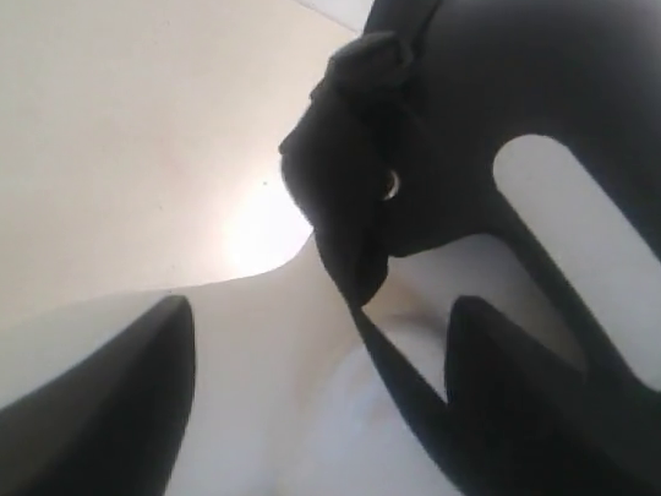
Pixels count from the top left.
Check: the surface at (503, 42) nearer than 40 centimetres to camera?
Yes

Work out how far the surface at (392, 352) is from the camera's viewpoint. I need it in cm.
~16.1 centimetres

Please determine how far apart the surface at (392, 352) and the surface at (137, 164) are. I need it in cm.
~39.8 centimetres

depth from camera for the surface at (158, 120)
I need it in cm.
~54.2 centimetres

how far is it the surface at (158, 120) to the surface at (502, 468)
I need it in cm.
~50.6 centimetres

How far is the surface at (430, 119) located from the surface at (503, 42)? I need it in cm.
~3.5 centimetres

